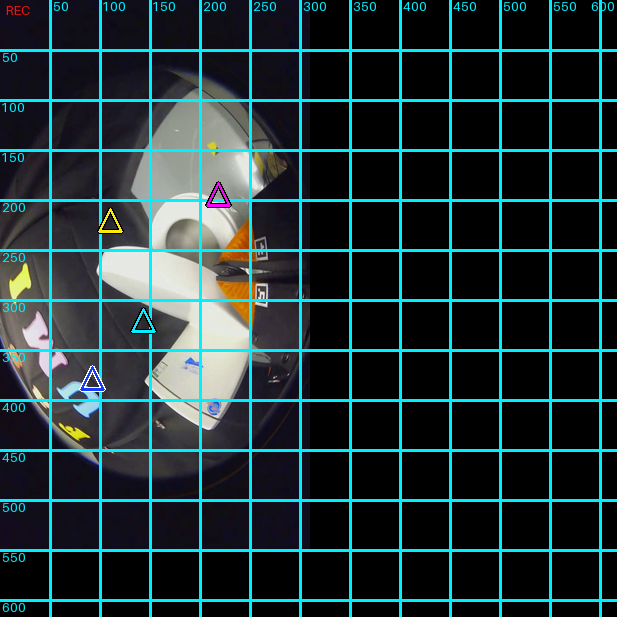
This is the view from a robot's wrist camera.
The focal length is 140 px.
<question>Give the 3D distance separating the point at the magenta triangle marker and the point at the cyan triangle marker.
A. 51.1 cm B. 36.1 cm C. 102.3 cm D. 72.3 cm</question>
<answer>D</answer>
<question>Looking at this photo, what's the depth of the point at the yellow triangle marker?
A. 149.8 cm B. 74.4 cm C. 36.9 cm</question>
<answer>B</answer>
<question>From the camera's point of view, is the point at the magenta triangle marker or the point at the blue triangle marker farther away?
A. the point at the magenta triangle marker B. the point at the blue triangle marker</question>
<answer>B</answer>
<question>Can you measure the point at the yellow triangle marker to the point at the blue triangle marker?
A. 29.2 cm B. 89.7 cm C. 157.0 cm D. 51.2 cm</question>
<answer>B</answer>
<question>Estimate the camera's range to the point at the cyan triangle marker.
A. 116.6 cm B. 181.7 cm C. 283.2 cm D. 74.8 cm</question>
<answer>D</answer>
